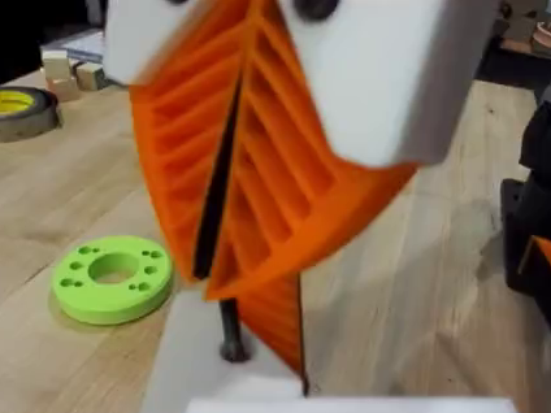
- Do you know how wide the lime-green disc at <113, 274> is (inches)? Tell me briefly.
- I'd say 3.4 in.
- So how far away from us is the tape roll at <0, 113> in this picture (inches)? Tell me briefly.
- It's roughly 22.6 in from the lens.
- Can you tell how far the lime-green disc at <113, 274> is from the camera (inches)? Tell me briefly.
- Depth: 15.4 in.
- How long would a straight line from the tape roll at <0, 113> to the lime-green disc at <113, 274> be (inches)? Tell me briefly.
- About 13.1 in, straight-line.
